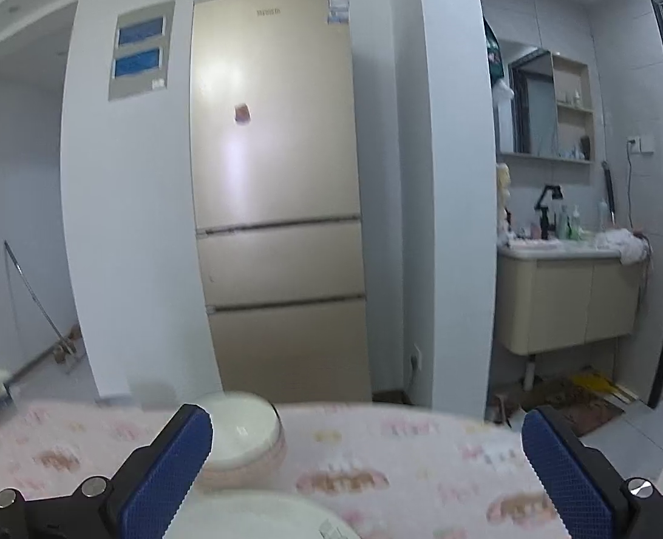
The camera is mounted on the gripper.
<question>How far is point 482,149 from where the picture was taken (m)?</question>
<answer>1.19 meters.</answer>
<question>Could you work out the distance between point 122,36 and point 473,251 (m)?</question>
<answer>1.97 meters.</answer>
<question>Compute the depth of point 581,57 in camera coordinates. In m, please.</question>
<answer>1.53 meters.</answer>
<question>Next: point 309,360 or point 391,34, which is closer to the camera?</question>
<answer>Point 309,360.</answer>
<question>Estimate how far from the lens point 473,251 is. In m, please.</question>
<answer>1.26 meters.</answer>
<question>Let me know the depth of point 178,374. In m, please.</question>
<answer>1.76 meters.</answer>
